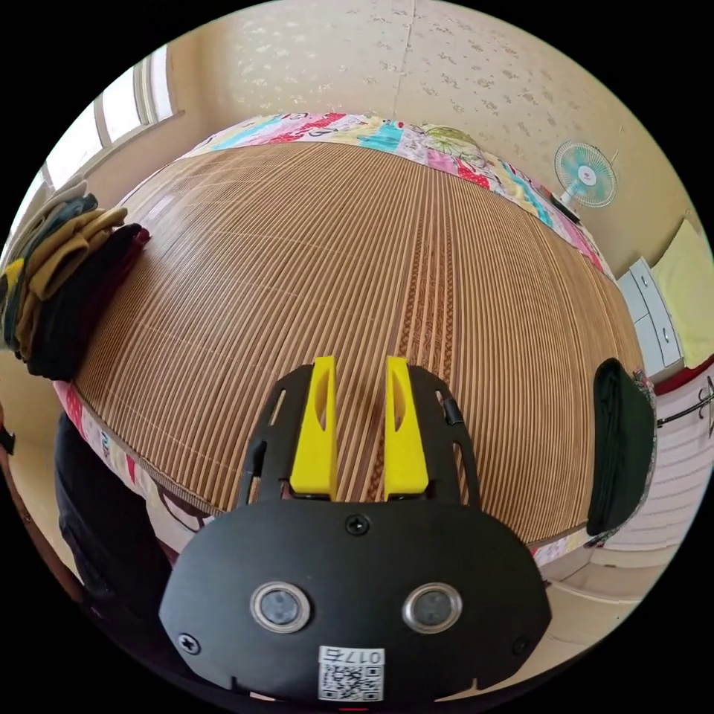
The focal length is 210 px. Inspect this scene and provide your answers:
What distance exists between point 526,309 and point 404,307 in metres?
0.225

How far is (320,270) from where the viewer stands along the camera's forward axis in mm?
244

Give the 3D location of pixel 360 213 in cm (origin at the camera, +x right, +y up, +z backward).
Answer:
(0.7, 25.1, -29.5)

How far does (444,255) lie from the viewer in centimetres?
28.1

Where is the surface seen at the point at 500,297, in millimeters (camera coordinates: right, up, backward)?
(221, 102, -263)

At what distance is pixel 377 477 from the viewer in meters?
0.164

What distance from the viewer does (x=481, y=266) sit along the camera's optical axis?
283 millimetres

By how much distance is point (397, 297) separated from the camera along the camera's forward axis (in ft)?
0.789

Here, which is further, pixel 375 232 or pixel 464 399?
pixel 375 232

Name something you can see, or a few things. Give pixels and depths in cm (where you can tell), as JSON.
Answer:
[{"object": "bamboo mat", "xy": [298, 245], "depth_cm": 25.3}, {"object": "dark folded garment", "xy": [621, 446]}]

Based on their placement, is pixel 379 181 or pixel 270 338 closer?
pixel 270 338

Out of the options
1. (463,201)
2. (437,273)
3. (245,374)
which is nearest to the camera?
(245,374)

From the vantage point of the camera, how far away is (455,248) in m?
0.291

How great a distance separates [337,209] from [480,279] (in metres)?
0.259

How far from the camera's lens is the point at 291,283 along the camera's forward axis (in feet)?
0.760

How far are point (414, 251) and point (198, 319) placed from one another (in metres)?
0.309

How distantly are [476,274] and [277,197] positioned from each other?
375mm

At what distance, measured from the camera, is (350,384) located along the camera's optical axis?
196 mm
